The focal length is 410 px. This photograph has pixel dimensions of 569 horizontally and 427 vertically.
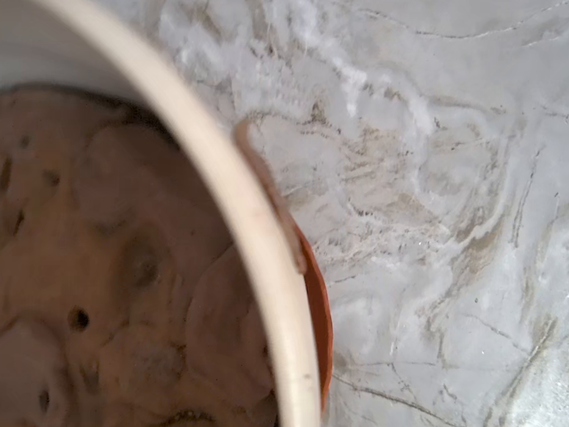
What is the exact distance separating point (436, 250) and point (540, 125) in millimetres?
90

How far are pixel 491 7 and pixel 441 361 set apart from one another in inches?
7.72

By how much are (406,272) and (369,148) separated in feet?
0.238

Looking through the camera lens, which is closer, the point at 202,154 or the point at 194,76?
the point at 202,154

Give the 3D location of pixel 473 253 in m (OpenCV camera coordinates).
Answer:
(0.113, 0.023, 0.243)

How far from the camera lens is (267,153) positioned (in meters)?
0.254

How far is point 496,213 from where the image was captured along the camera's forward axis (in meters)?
0.244

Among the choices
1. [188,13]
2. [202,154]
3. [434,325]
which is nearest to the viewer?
[202,154]

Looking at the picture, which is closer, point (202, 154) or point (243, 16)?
point (202, 154)

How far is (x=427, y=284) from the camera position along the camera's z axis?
243 mm

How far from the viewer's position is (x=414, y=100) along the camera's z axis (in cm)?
25.1

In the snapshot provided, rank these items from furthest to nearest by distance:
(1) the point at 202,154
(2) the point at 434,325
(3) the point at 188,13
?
1. (3) the point at 188,13
2. (2) the point at 434,325
3. (1) the point at 202,154

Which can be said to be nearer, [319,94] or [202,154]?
[202,154]

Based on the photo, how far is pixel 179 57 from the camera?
26.2cm

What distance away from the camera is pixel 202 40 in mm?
262

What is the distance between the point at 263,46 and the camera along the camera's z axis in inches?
10.19

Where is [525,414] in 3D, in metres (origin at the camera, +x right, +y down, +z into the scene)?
(0.145, 0.114, 0.235)

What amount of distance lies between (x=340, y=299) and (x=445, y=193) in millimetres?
85

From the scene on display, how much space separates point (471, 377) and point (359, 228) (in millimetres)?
108

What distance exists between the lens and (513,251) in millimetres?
242

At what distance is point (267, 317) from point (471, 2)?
0.248 m

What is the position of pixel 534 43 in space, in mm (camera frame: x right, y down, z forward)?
(144, -90, 249)

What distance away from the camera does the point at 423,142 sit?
0.817ft
